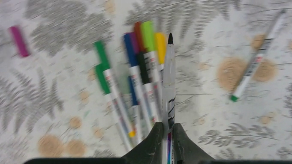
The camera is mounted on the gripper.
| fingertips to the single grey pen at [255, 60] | 0.165 meters |
